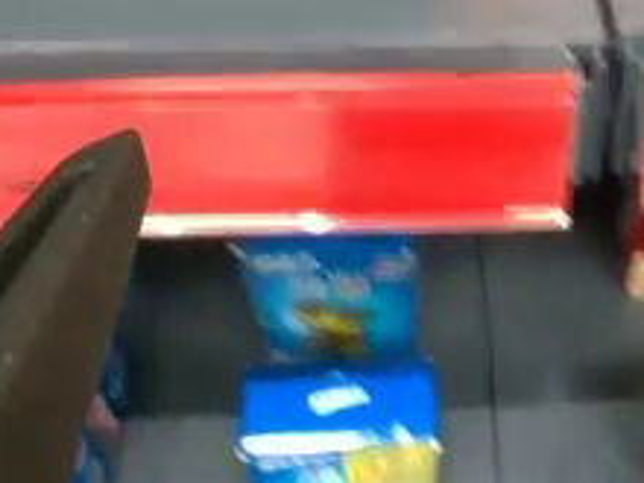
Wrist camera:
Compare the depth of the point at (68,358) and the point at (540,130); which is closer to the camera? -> the point at (68,358)
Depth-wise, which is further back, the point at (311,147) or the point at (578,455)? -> the point at (578,455)
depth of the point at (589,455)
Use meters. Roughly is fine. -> 0.59 metres
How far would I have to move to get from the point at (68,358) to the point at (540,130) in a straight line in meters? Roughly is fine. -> 0.15 metres
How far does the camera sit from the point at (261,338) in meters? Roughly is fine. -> 0.65 metres
